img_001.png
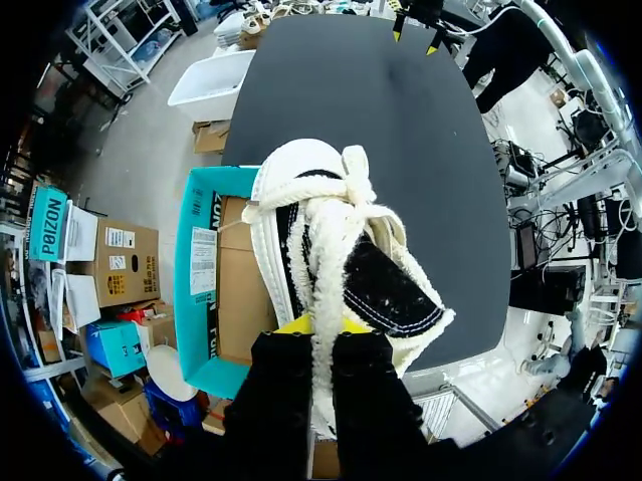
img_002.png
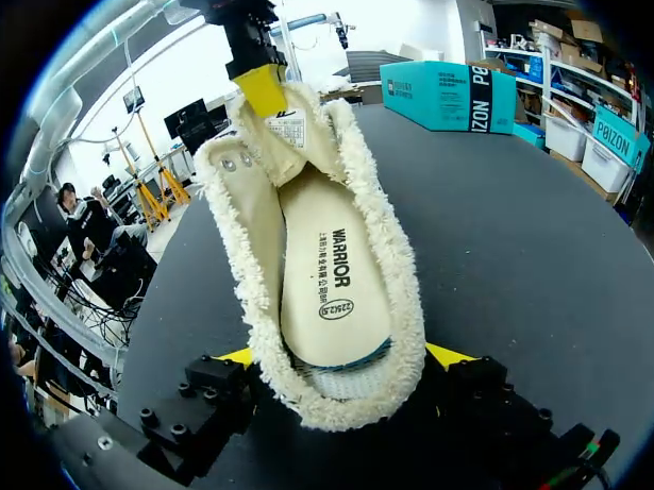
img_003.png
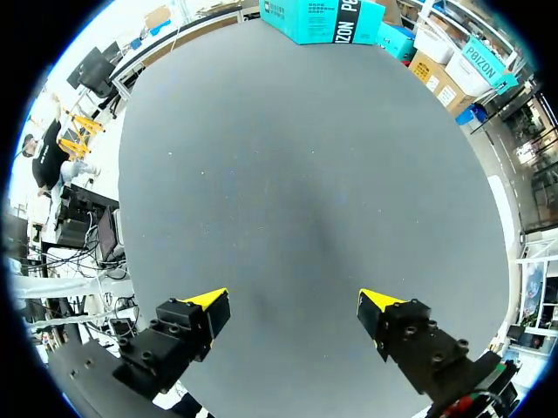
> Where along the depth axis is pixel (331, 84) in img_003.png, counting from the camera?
241 mm.
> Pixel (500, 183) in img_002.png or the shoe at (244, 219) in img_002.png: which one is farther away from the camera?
Pixel (500, 183) in img_002.png.
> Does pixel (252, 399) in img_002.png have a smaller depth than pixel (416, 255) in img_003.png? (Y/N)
Y.
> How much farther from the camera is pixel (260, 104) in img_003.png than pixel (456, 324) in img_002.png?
126 mm.
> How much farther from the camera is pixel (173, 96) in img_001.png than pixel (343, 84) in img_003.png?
399 mm.
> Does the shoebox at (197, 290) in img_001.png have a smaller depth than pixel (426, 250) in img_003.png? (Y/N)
N.
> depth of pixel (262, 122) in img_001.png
426 mm.
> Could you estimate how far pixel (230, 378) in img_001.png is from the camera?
284 mm.
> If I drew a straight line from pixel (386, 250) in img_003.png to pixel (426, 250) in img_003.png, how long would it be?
68 mm.
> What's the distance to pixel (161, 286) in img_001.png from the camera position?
1164 mm.
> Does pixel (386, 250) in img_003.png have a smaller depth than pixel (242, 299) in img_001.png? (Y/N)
Y.
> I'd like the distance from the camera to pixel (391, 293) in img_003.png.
186 mm.
